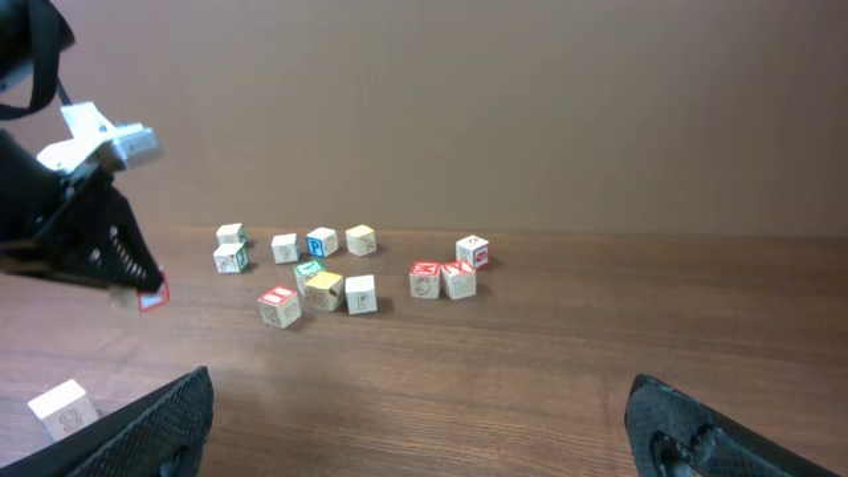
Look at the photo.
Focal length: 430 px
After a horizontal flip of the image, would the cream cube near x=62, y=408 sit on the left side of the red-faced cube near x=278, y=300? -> No.
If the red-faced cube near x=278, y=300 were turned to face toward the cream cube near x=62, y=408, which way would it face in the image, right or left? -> Left.
